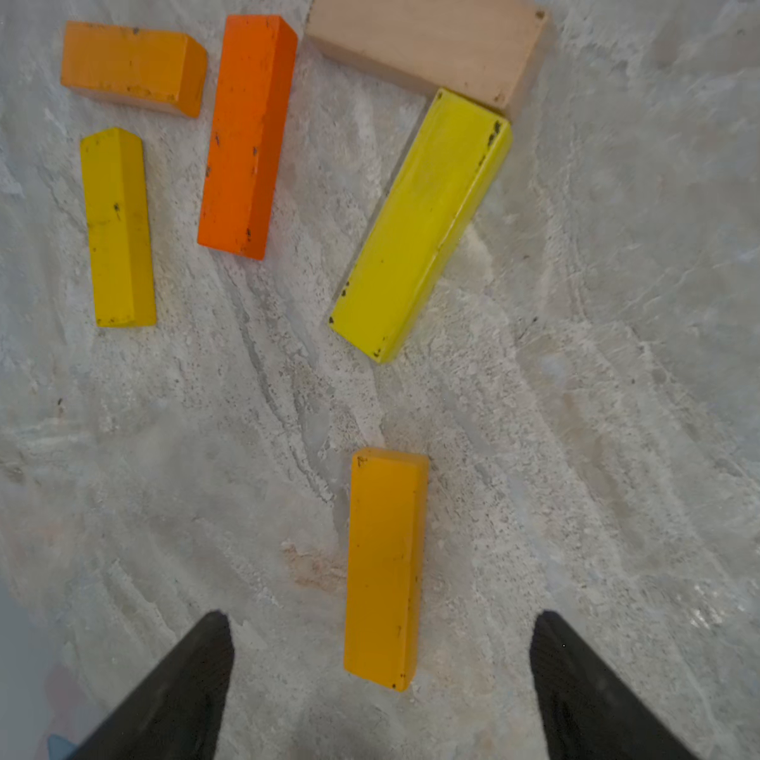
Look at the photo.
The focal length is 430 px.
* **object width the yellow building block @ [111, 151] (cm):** 3.1
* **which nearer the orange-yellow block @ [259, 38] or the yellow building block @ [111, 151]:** orange-yellow block
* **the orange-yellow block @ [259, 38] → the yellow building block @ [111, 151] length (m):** 0.095
